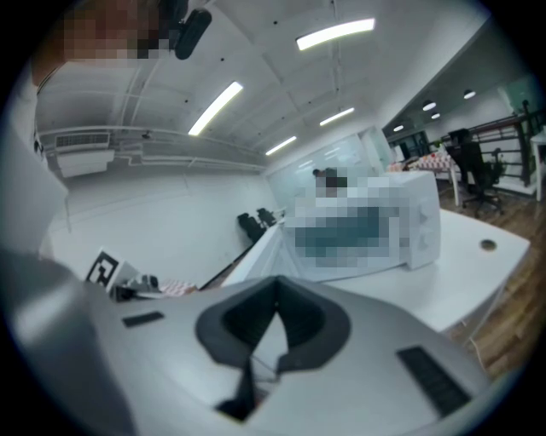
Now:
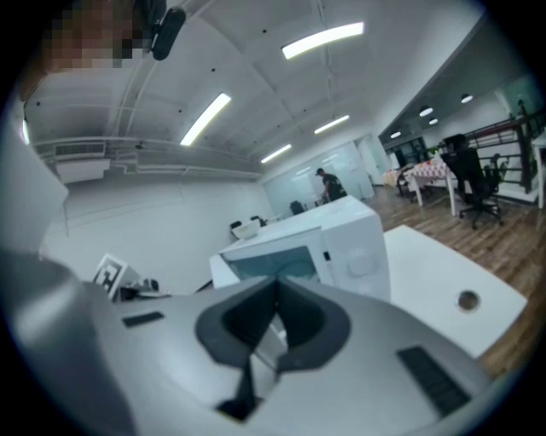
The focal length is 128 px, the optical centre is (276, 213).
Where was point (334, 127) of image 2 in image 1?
[339, 119]
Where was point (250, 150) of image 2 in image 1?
[254, 142]
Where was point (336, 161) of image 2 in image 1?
[340, 153]
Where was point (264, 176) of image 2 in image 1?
[267, 169]
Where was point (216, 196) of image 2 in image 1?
[221, 188]
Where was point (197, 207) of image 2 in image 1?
[203, 199]
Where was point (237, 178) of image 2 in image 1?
[241, 170]
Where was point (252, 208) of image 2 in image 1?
[257, 201]
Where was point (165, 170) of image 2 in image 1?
[170, 162]
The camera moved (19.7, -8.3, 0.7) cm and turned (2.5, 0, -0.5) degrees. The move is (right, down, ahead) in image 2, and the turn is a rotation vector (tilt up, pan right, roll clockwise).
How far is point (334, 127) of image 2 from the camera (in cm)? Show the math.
In image 1: (339, 119)
Lens distortion: too large to triangulate
Depth ≈ 435.2 cm
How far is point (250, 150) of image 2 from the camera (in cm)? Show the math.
In image 1: (254, 142)
Lens distortion: too large to triangulate
Depth ≈ 487.7 cm
